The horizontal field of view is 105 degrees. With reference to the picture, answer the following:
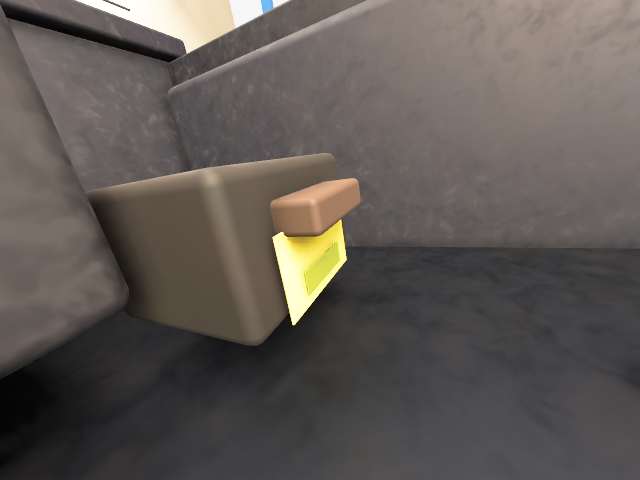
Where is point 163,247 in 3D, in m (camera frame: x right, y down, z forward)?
(-0.190, 0.009, 0.300)

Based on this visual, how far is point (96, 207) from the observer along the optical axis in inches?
13.17

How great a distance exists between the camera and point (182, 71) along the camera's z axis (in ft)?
3.269

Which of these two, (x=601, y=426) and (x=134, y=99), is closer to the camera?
(x=601, y=426)

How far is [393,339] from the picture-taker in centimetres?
42.3

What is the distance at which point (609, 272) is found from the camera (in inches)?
19.80

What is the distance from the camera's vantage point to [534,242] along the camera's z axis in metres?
0.649

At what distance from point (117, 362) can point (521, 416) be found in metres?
0.657

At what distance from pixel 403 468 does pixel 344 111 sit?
30.78 inches

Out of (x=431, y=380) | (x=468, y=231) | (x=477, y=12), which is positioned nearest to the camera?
(x=431, y=380)

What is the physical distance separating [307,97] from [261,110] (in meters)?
0.180

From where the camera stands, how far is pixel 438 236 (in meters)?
0.745

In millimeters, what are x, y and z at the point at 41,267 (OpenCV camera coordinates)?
(-275, 27, 244)

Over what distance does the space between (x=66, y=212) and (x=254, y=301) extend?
218 millimetres

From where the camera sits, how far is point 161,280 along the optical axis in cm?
32.9

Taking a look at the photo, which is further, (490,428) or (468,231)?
(468,231)

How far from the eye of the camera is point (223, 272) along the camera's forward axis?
10.59 inches

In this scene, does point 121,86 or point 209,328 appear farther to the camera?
point 121,86

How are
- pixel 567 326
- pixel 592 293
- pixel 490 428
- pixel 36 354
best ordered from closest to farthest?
pixel 36 354 → pixel 490 428 → pixel 567 326 → pixel 592 293

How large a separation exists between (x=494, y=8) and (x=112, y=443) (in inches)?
40.54

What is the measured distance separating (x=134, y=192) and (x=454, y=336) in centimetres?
50.3

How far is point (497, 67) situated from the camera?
56.4 cm

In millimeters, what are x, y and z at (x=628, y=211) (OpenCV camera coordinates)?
(694, -64, 555)
